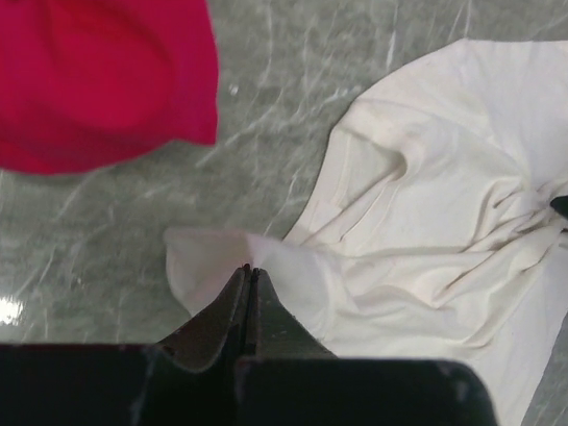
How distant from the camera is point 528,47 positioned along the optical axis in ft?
1.585

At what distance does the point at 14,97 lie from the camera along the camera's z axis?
151 millimetres

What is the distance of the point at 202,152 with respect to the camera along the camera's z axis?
307 millimetres

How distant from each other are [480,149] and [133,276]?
385 millimetres

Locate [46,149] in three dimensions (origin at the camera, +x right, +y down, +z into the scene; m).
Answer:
(-0.104, -0.028, 0.175)

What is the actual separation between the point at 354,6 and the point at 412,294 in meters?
0.282

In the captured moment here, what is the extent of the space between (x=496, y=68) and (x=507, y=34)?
0.040m

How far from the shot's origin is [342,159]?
1.197 ft

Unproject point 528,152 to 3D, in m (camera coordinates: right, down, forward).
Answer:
(0.295, -0.073, 0.502)

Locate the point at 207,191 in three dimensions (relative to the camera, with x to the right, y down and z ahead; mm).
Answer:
(-58, -17, 312)

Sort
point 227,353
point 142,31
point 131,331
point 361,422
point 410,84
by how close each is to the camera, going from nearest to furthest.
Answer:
point 361,422, point 227,353, point 142,31, point 131,331, point 410,84

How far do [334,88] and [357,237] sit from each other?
13.7cm

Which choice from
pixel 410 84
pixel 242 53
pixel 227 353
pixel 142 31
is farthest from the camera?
pixel 410 84

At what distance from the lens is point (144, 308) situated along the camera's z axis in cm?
29.5

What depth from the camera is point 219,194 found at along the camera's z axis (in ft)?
1.037

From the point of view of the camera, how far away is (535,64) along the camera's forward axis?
0.491 metres

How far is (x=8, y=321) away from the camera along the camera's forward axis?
0.832ft

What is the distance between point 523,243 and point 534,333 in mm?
132

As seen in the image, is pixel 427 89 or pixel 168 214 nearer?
pixel 168 214

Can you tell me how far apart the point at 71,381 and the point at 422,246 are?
0.430 metres

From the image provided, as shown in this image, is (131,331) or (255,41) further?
(255,41)

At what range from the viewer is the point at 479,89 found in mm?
449

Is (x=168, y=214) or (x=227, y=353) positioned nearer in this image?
(x=227, y=353)
